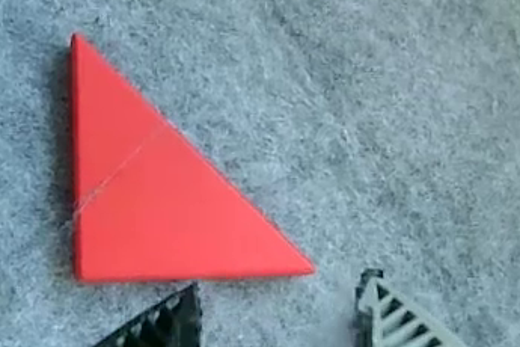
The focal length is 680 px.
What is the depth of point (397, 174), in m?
0.228
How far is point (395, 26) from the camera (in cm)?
24.2
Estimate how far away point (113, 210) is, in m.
0.184
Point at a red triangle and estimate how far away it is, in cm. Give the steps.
Pixel: (156, 184)
Endpoints: (75, 274), (198, 149)
Size in pixels = √((198 − 75)² + (274 − 149)²) = 175 px
True size ≈ 4.9 cm
Distance from the camera = focal length × true size ÷ size in pixels = 680 × 4.9 ÷ 175 = 19.0 cm
